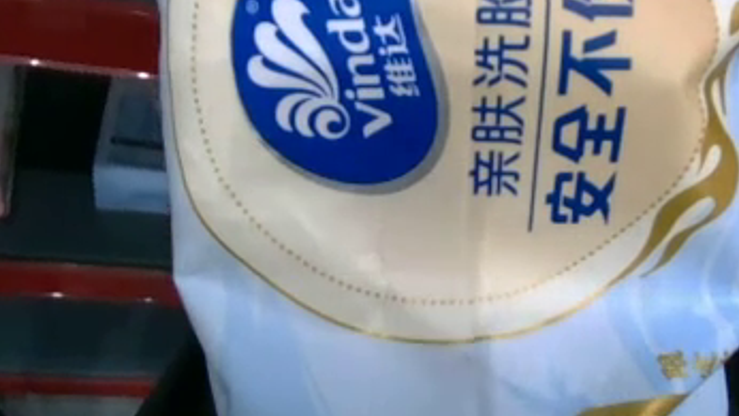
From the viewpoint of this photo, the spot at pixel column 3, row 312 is 107 centimetres away.
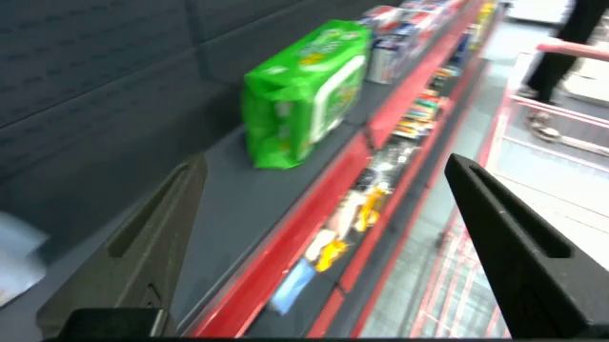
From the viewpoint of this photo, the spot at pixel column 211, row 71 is 60 centimetres away.
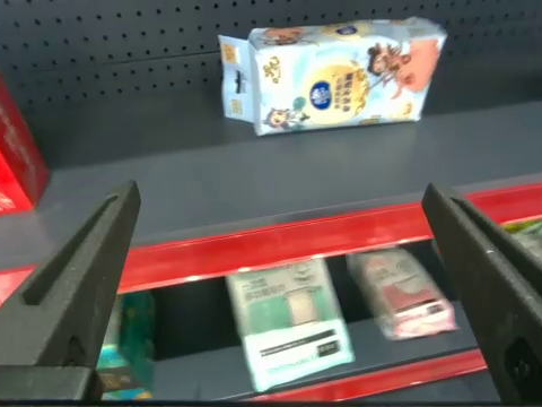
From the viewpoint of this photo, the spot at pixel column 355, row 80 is 43 centimetres away.
